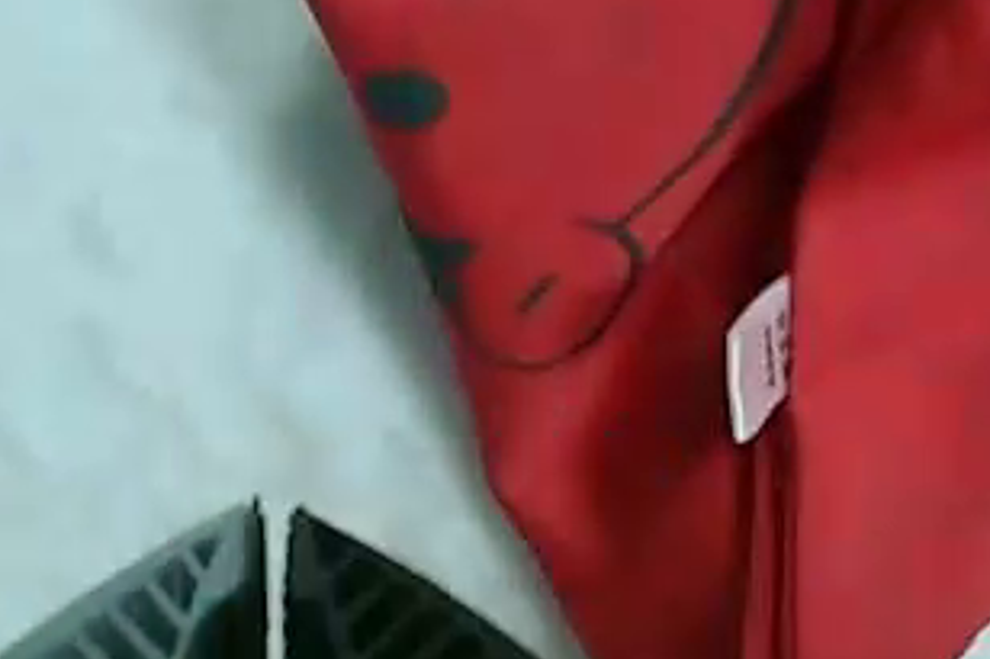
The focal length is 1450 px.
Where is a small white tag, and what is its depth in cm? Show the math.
Location: (756, 358)
Edges: (758, 294), (758, 432)
Size in pixels = 432 - 294 = 138 px
Physical size ≈ 1.8 cm
Depth = focal length * physical size / size in pixels = 1450 * 1.8 / 138 = 18.9 cm
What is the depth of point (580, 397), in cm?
20.6
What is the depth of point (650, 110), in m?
0.189
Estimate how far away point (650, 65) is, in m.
0.187
